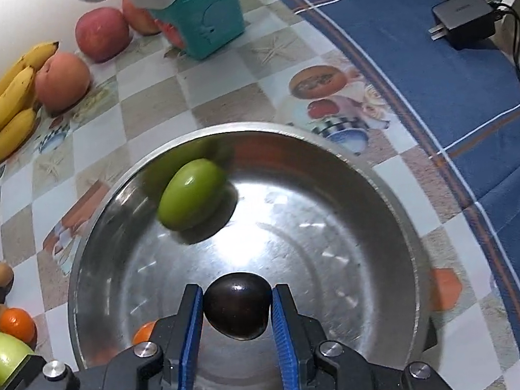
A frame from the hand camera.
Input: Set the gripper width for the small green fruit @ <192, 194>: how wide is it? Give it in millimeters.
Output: about 36 mm
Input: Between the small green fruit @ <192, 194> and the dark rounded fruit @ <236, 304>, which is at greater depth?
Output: the small green fruit
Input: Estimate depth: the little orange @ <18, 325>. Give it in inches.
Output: about 8.3 in
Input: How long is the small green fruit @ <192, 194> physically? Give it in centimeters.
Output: about 5.4 cm
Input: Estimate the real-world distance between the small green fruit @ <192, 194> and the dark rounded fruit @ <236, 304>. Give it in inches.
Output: about 4.0 in
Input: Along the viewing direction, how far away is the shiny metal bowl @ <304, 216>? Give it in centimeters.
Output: about 20.4 cm
